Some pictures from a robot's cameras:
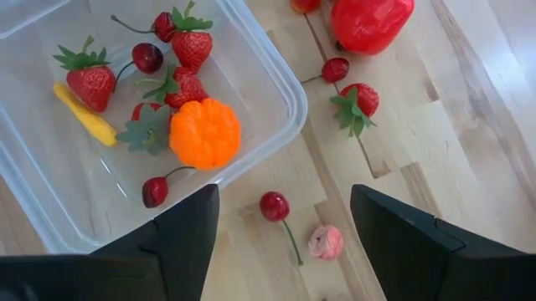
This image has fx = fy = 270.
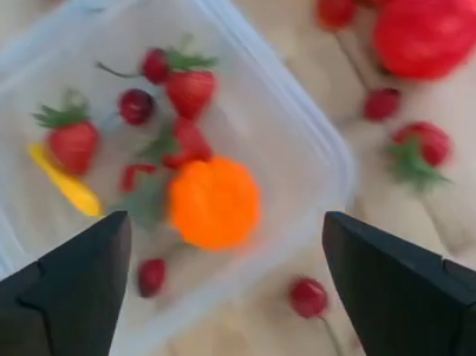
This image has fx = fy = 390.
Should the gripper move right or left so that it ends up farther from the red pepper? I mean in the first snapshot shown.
left
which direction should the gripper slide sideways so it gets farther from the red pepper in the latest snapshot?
left
